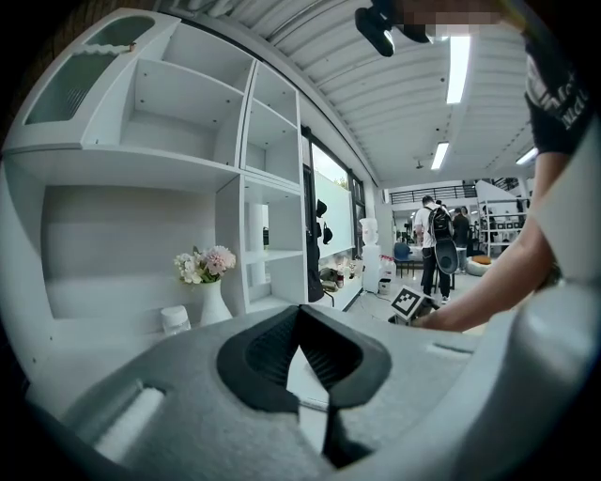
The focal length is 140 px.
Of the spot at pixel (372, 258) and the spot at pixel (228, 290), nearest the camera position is the spot at pixel (228, 290).
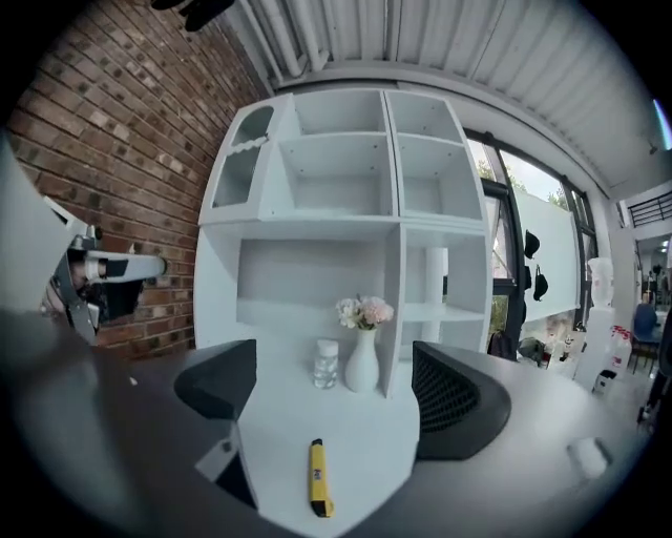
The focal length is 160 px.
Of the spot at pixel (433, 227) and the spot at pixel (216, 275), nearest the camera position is the spot at pixel (433, 227).
